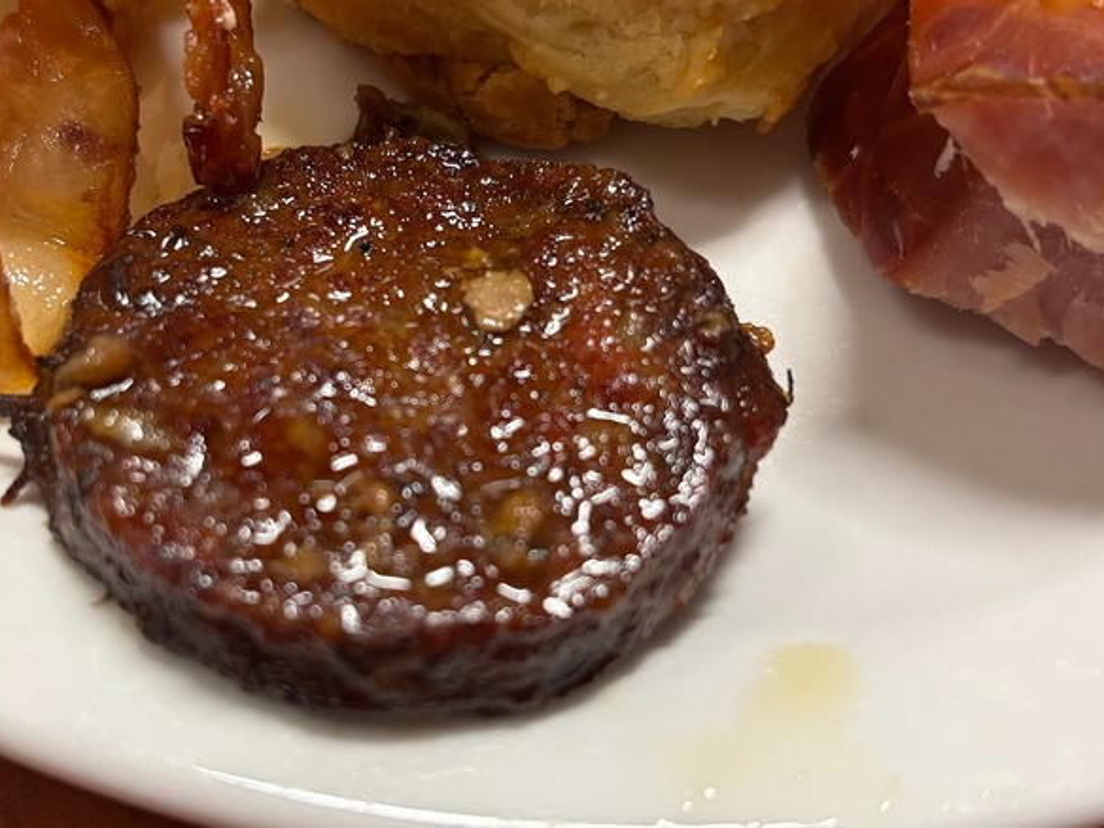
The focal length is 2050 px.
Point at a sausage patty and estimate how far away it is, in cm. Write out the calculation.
Location: (403, 424)
Edge pixels: (17, 435), (783, 413)
Apparent size = sqrt((783 - 17)^2 + (435 - 413)^2) = 766 px
Physical size ≈ 6.9 cm
Depth = focal length * physical size / apparent size = 2050 * 6.9 / 766 = 18.5 cm
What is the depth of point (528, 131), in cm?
22.9
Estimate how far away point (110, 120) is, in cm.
22.0
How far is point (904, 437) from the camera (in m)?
0.210
